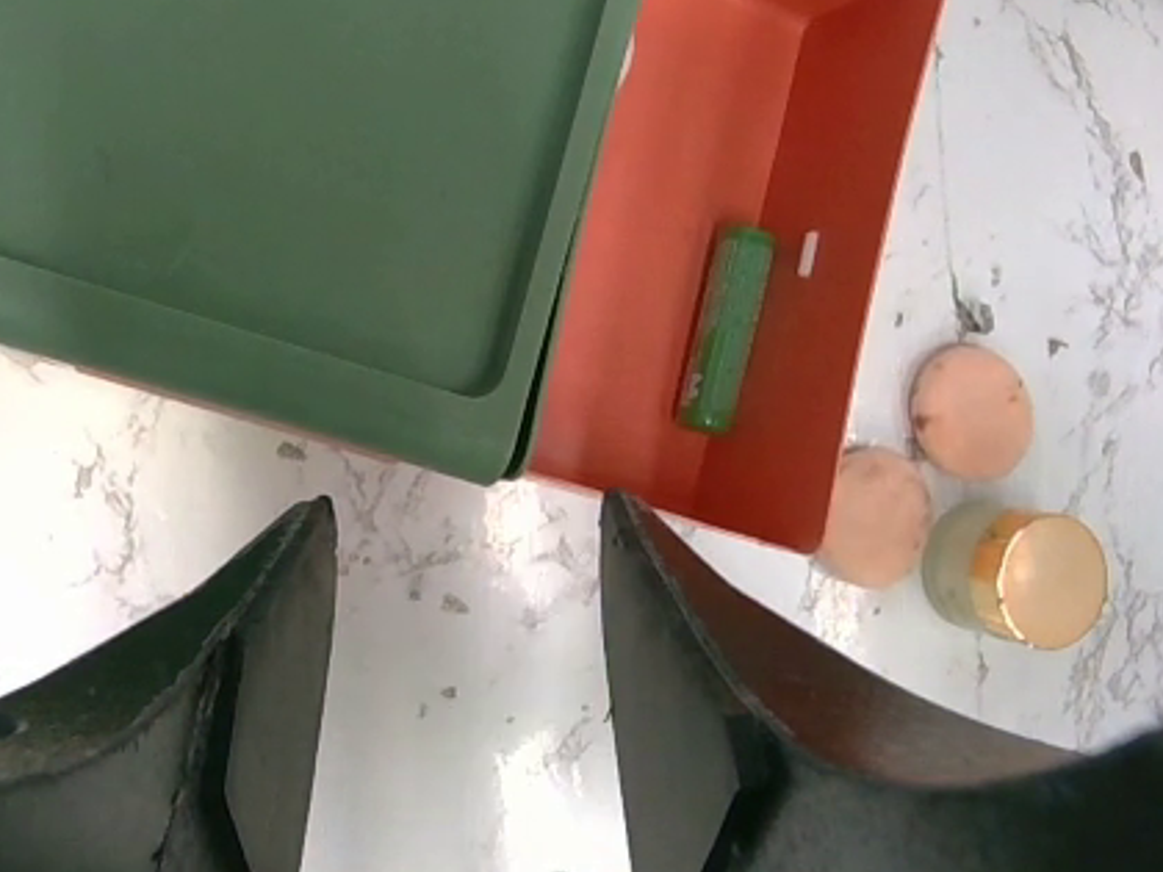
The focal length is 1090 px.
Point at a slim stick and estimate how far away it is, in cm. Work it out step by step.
Pixel: (729, 328)
Opposite edges: (702, 429), (749, 227)
Apparent size = √((749 − 702)² + (429 − 227)²) = 207 px
Real size ≈ 6.8 cm
Distance = focal length × real size ÷ apparent size = 1090 × 6.8 ÷ 207 = 35.8 cm
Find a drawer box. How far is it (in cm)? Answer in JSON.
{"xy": [704, 128], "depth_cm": 37.1}
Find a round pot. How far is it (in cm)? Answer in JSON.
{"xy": [1034, 574], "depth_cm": 43.8}
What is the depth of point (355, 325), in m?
0.185
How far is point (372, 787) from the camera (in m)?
0.406
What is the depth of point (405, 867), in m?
0.410
